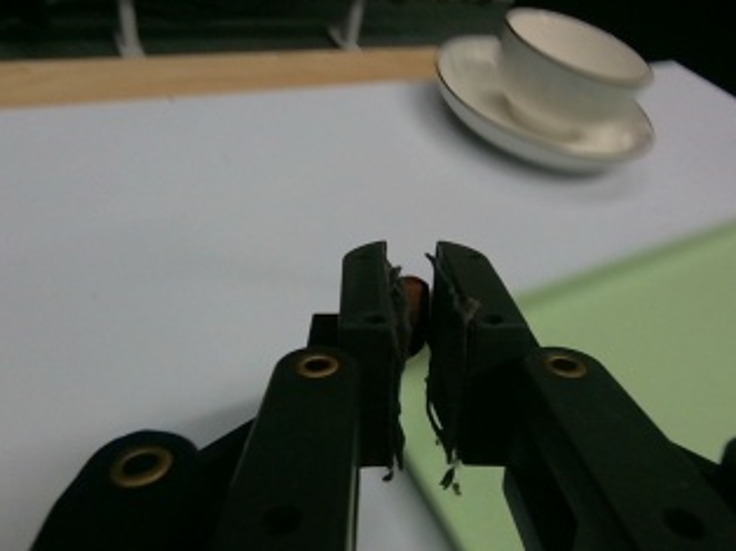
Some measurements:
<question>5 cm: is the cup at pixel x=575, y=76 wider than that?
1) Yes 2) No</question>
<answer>1)</answer>
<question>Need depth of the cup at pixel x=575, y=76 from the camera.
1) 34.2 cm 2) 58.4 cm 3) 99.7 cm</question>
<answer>1)</answer>
